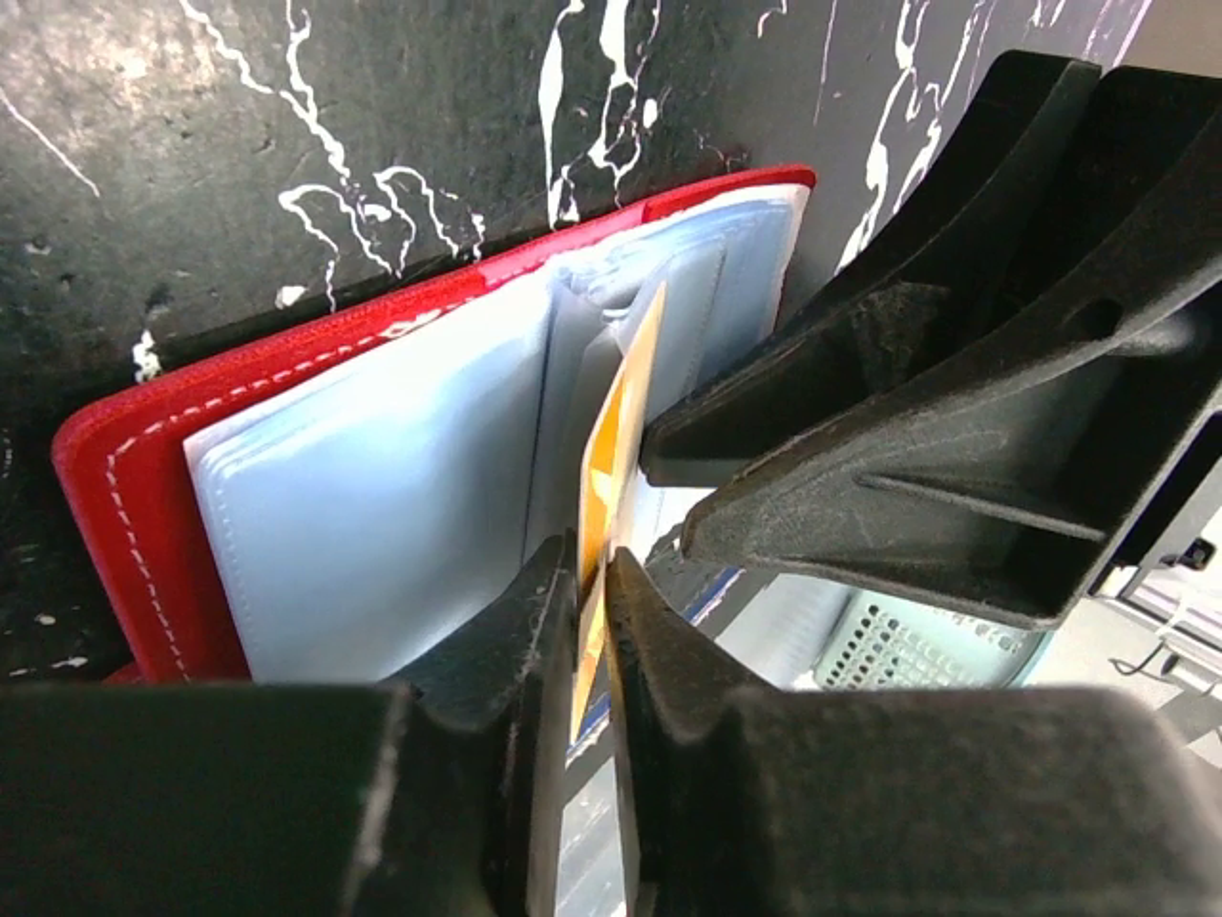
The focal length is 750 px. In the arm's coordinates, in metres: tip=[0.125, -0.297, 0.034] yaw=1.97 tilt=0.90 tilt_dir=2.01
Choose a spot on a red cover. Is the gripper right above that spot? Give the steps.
Red cover: at (121, 463)
Spot straight below the gripper: (540, 526)
Offset right in the picture ≈ -0.056 m
Offset up in the picture ≈ 0.067 m
Picture right, in the arm's axes = (cos(yaw), sin(yaw)) = (cos(1.97), sin(1.97)) = (-0.389, 0.921)
Picture up, in the arm's axes = (-sin(yaw), cos(yaw)) = (-0.921, -0.389)
Move = offset right × picture right + offset up × picture up = -0.056 × (-0.389, 0.921) + 0.067 × (-0.921, -0.389) = (-0.040, -0.078) m
Target = tip + move = (0.125, -0.297) + (-0.040, -0.078) = (0.085, -0.375) m
Distance to move = √((-0.040)² + (-0.078)²) = 0.088 m
Lined up (within 0.02 m)? 0.088 ≥ 0.02, so no
